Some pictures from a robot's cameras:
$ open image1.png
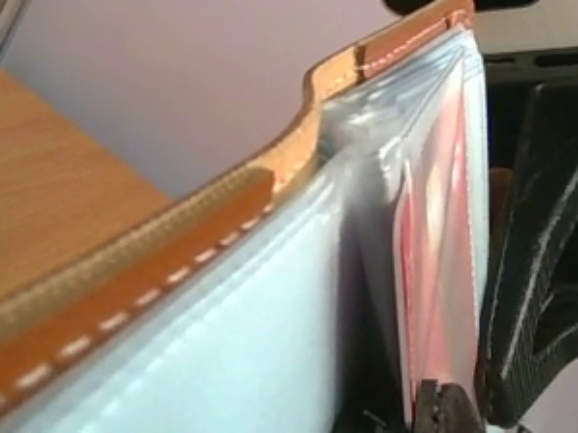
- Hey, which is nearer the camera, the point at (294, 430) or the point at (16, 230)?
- The point at (294, 430) is closer to the camera.
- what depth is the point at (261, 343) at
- 2.9 inches from the camera.
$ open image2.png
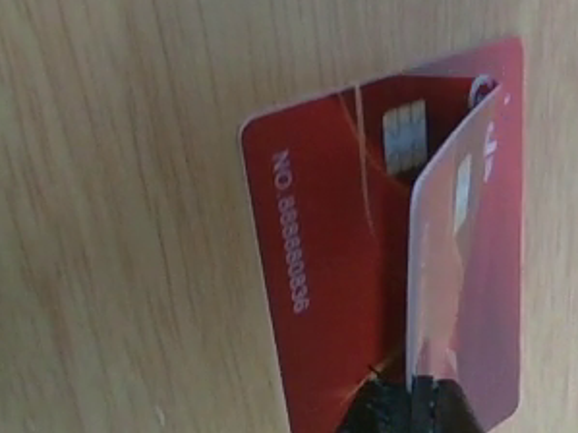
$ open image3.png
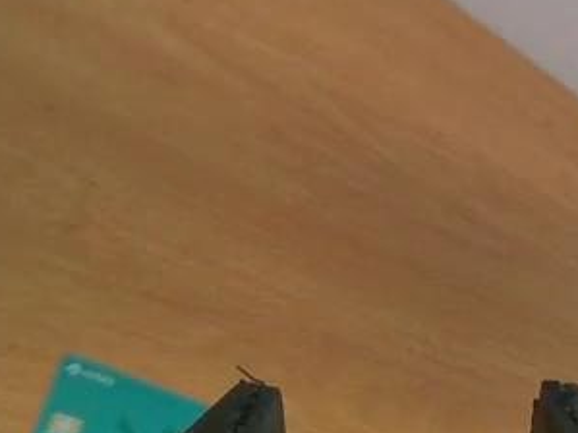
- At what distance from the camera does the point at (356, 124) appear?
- I'd say 18.8 inches.
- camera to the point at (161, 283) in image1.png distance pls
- Depth: 2.5 inches.
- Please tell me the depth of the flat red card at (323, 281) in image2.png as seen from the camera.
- Maybe 4.7 inches.
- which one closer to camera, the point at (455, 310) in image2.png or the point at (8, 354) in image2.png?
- The point at (8, 354) in image2.png is closer to the camera.
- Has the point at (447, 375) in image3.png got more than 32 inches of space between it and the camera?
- No.
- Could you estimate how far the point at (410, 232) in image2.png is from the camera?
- Close to 4.8 inches.
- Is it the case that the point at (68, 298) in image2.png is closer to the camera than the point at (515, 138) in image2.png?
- Yes.
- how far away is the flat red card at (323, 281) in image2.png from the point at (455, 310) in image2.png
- Roughly 1.3 inches.
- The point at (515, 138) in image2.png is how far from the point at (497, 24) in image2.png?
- Straight line: 0.9 inches.
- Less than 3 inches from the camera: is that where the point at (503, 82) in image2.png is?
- No.
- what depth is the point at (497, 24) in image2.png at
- About 4.7 inches.
